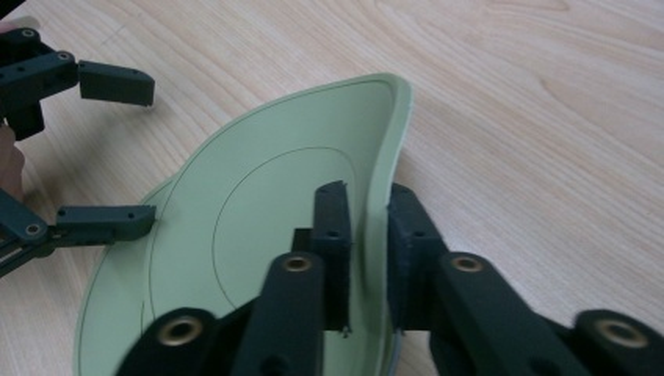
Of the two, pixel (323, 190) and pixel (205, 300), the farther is pixel (205, 300).
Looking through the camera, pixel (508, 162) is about 16 cm away.
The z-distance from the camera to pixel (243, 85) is 22 cm.
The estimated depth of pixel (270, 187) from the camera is 17 cm.
